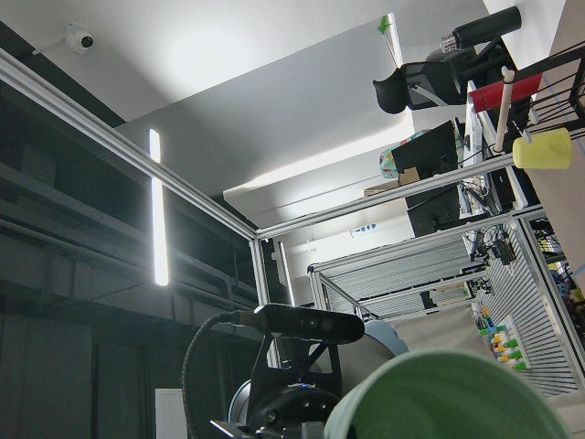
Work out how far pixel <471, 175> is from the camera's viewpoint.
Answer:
4.4 ft
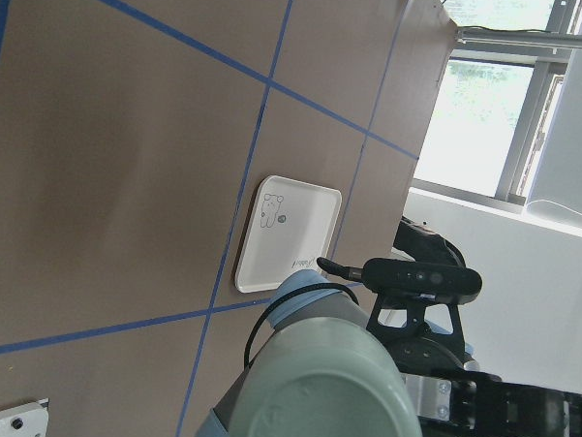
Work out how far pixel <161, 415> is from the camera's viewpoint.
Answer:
2.5 ft
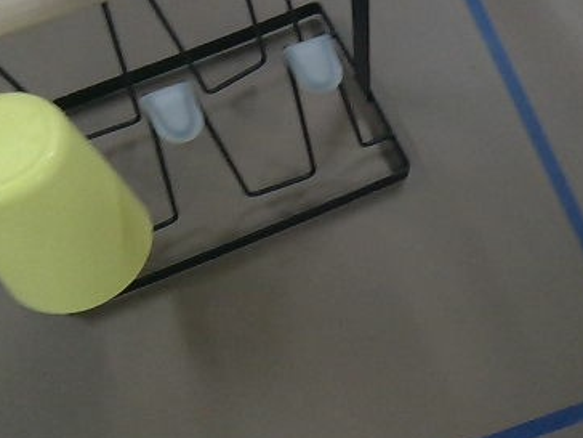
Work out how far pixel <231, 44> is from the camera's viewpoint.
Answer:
1.6 ft
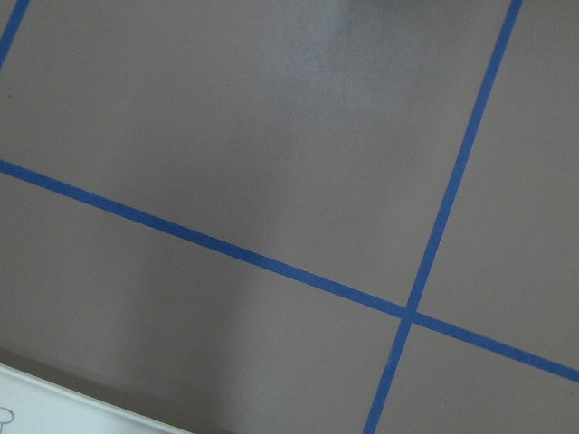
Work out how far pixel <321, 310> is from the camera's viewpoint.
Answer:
1.2 ft
